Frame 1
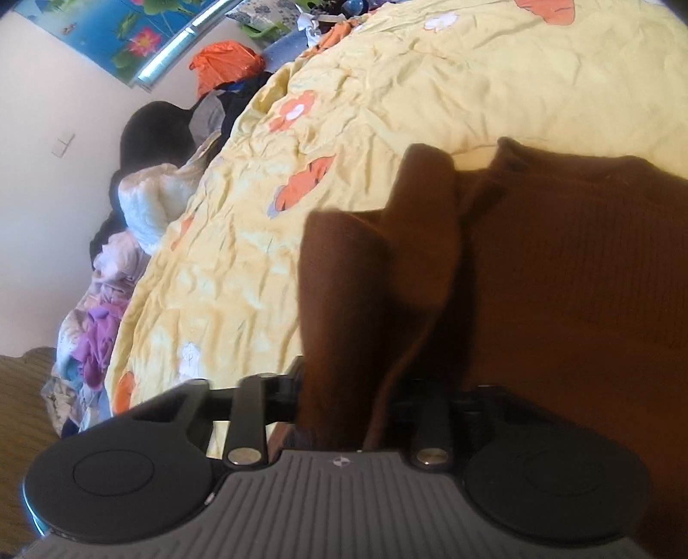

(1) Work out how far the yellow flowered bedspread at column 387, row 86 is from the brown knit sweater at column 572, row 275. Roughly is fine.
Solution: ~278 mm.
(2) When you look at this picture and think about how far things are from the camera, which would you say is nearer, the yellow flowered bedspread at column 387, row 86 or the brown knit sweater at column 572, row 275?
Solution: The brown knit sweater.
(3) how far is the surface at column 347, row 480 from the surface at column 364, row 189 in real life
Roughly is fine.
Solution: ~222 mm.
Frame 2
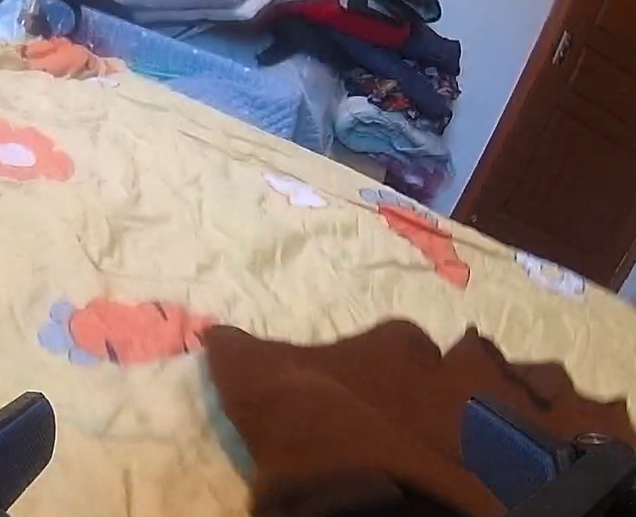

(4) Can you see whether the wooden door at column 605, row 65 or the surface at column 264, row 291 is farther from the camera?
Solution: The wooden door at column 605, row 65.
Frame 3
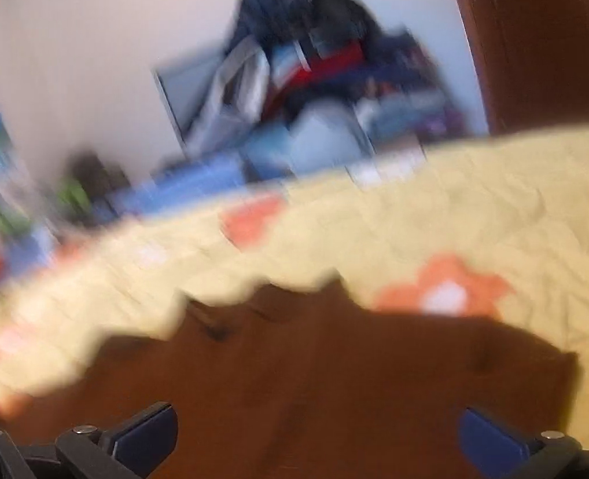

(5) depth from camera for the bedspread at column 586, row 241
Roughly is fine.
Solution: ~257 mm.
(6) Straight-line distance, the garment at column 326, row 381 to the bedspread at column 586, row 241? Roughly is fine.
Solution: ~210 mm.
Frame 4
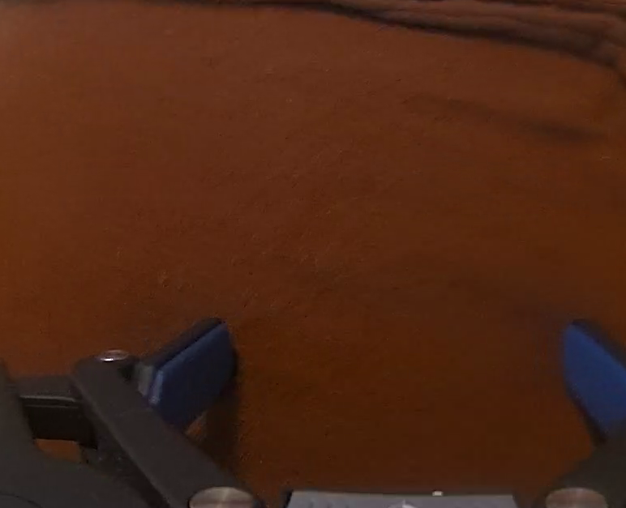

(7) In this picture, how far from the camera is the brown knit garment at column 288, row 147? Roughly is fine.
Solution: ~206 mm.
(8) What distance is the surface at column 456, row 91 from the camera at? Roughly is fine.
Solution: ~212 mm.
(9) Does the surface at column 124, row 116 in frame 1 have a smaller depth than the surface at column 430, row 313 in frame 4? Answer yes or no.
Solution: No.
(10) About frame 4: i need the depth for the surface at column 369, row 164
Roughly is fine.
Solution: ~196 mm.
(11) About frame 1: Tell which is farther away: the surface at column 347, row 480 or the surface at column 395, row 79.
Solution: The surface at column 395, row 79.
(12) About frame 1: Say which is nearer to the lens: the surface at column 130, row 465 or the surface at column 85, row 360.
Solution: The surface at column 130, row 465.
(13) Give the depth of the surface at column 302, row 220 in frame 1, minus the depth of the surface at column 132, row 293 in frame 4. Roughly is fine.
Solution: 99 mm.
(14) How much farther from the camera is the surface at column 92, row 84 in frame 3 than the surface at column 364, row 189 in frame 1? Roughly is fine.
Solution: 2246 mm.
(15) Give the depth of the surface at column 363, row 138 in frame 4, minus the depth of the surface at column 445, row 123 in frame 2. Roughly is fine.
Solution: -1999 mm.
